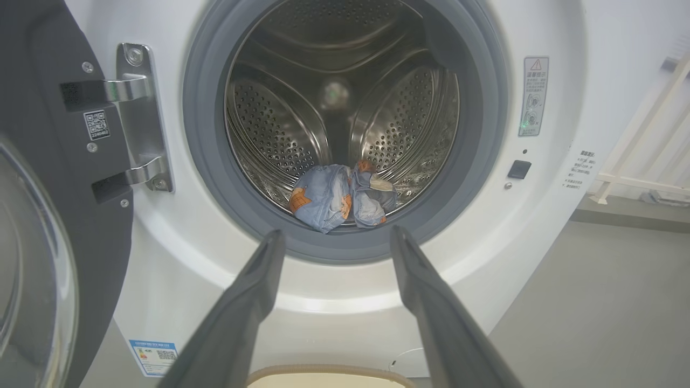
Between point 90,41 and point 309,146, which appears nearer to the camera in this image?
point 90,41

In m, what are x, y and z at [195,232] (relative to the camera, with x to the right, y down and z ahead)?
(-0.182, 0.030, 0.309)

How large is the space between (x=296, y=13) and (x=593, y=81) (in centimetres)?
49.0

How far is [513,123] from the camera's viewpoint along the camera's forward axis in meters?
0.279

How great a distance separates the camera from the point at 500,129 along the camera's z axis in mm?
280

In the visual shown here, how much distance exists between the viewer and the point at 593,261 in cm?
104.2

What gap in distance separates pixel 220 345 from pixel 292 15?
598 mm

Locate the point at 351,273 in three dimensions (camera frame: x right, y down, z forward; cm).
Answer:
(0.6, 9.3, 37.0)

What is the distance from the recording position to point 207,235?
31.2 cm

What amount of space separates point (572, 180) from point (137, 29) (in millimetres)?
465

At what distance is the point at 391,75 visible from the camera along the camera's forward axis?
0.561 m

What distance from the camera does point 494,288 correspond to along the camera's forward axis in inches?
15.17

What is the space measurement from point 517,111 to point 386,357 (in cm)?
42.6

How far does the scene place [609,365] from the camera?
2.043 feet

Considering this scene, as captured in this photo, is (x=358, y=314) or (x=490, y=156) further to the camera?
(x=358, y=314)

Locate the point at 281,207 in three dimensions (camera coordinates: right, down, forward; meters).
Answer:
(-0.101, -0.001, 0.397)

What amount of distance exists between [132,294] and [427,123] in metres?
0.631

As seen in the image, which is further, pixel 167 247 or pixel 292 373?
pixel 292 373

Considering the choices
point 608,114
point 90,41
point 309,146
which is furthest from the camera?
point 309,146

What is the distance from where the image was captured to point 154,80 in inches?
8.75

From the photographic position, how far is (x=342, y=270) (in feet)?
1.199

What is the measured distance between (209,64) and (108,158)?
114 millimetres

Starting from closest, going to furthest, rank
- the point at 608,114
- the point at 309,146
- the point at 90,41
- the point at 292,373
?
1. the point at 90,41
2. the point at 608,114
3. the point at 292,373
4. the point at 309,146
